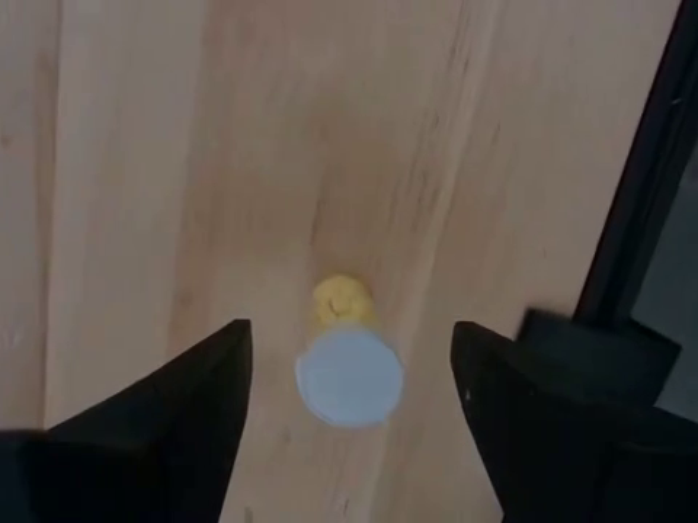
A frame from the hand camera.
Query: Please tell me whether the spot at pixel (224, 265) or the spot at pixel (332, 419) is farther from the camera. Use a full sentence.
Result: Between the spot at pixel (224, 265) and the spot at pixel (332, 419), the greater distance from the camera belongs to the spot at pixel (224, 265).
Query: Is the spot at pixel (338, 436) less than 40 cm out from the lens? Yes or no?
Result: Yes.
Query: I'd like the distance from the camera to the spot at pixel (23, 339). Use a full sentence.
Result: Looking through the camera, the spot at pixel (23, 339) is about 17 cm away.
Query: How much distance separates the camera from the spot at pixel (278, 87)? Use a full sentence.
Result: The scene depth at the spot at pixel (278, 87) is 16 cm.
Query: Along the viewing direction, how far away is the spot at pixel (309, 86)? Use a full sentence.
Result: By my estimate, the spot at pixel (309, 86) is 16 cm from the camera.
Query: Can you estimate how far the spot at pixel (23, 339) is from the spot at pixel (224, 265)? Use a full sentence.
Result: From the spot at pixel (224, 265) to the spot at pixel (23, 339) it is 9 cm.
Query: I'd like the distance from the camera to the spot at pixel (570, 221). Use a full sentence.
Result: The image puts the spot at pixel (570, 221) at a depth of 18 cm.
